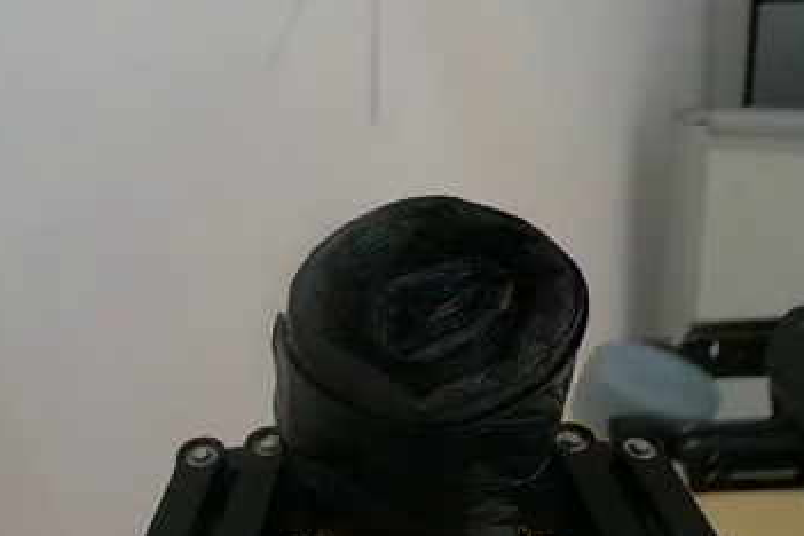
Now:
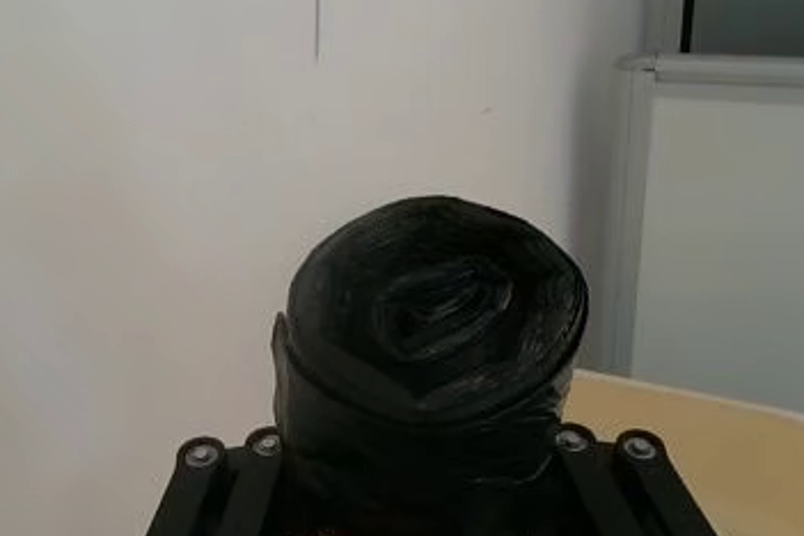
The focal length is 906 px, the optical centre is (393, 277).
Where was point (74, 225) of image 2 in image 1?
[155, 279]
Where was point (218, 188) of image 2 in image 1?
[281, 245]
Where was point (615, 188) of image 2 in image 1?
[671, 237]
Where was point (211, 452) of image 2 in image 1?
on the gripper
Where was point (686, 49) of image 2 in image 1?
[748, 99]
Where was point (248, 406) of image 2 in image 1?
hidden
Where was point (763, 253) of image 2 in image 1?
out of view
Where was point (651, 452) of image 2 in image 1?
on the gripper
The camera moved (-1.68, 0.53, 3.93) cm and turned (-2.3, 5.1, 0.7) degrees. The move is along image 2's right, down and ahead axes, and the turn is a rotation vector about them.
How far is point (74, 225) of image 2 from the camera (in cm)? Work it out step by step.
Match in image 1: (155, 279)
Lens distortion: small
Without the rotation = (155, 279) rotated by (2.3, -5.1, -0.7) degrees = (66, 246)
Shift in y = 246 - 225 = 21 px
Pixels from centre = 246 - 277 = -31 px
Depth = (focal length * move down - pixels from centre * move ahead) / shift = (906 * 0.53 - (-31) * 3.93) / 21 = (480.18 - (-121.83)) / 21 = 602.01 / 21 = 28.7 cm
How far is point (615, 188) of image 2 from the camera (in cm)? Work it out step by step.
Match in image 1: (671, 237)
Lens distortion: small
Without the rotation = (671, 237) rotated by (2.3, -5.1, -0.7) degrees = (585, 199)
Shift in x = 585 - 615 = -30 px
Pixels from centre = 585 - 393 = 192 px
Depth = (focal length * move right - pixels from centre * move ahead) / shift = (906 * (-1.68) - 192 * 3.93) / (-30) = (-1522.08 - 754.56) / (-30) = -2276.64 / (-30) = 75.9 cm
